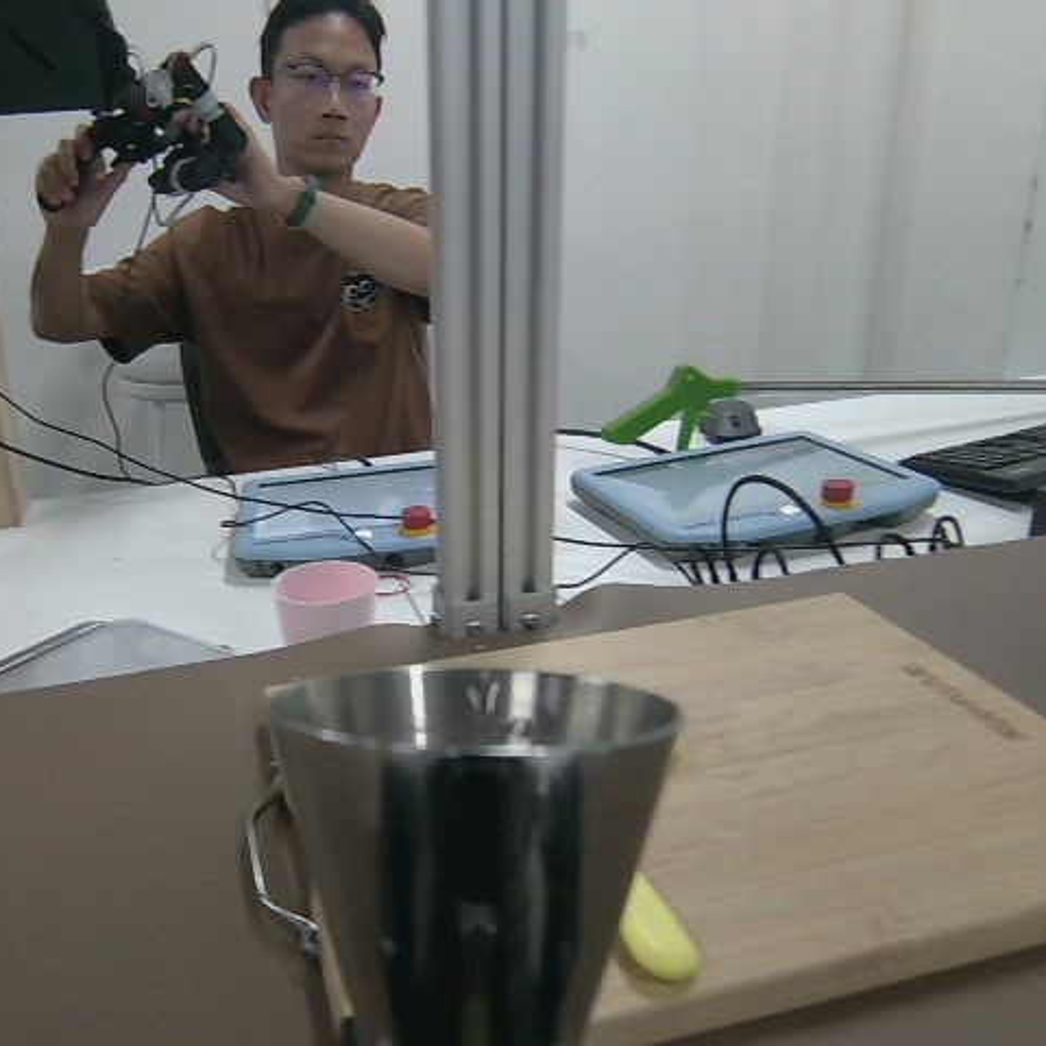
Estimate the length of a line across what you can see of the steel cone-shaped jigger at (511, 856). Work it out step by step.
Actual size ≈ 3.9 cm
Edge pixels: (303, 856), (637, 856)
Apparent size = 637 - 303 = 334 px
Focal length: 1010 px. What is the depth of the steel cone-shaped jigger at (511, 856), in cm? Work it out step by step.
Distance from the camera = focal length · actual size / apparent size = 1010 · 3.9 / 334 = 11.8 cm
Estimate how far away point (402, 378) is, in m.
1.56
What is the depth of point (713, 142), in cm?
255.5
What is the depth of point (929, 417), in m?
1.26
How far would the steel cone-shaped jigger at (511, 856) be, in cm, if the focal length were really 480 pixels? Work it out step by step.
Distance from the camera = focal length · actual size / apparent size = 480 · 3.9 / 334 = 5.6 cm
